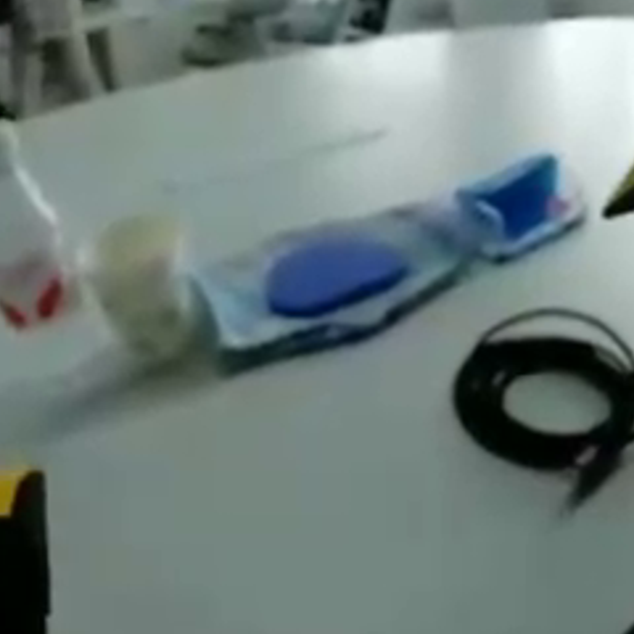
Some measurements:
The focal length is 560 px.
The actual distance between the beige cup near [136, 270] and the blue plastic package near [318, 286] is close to 0.140 meters.
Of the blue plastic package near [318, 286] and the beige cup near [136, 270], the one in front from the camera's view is the beige cup.
